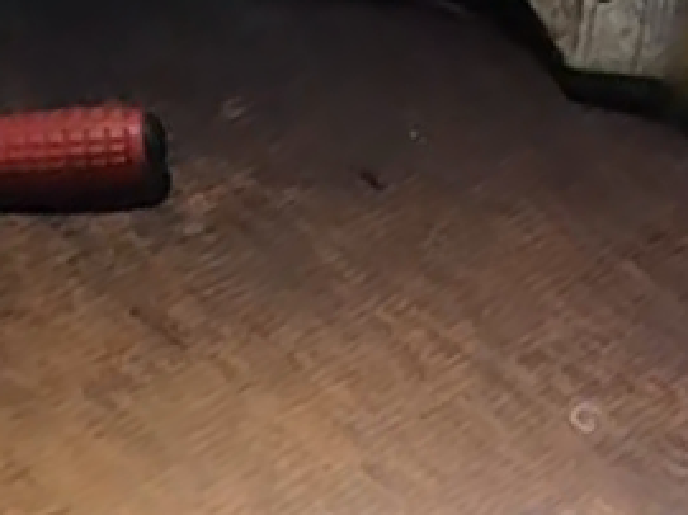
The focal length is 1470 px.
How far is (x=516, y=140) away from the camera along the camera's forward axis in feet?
1.439

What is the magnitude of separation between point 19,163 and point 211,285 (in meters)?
0.065

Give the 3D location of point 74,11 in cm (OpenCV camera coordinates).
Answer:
(-8.8, -8.0, 48.2)

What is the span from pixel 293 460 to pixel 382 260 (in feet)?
0.239

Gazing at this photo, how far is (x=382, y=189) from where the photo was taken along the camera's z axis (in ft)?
1.390

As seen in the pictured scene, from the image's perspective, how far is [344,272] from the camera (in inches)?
15.76

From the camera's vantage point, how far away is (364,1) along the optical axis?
1.568 ft

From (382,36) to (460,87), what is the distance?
1.27 inches

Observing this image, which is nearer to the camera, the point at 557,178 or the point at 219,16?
the point at 557,178

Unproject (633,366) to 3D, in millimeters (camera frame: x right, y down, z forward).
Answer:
(74, 28, 376)

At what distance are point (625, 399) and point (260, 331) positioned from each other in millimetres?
95

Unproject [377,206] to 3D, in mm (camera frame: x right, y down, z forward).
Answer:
(9, -14, 418)

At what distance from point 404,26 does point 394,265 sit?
0.102 meters

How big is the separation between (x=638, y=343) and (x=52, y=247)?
0.161 meters

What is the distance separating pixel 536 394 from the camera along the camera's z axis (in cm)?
37.1

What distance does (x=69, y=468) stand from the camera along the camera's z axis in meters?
0.353

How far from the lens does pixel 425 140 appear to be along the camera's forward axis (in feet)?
1.433

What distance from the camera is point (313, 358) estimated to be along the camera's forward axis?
37.8cm

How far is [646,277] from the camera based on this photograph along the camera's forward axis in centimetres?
39.9
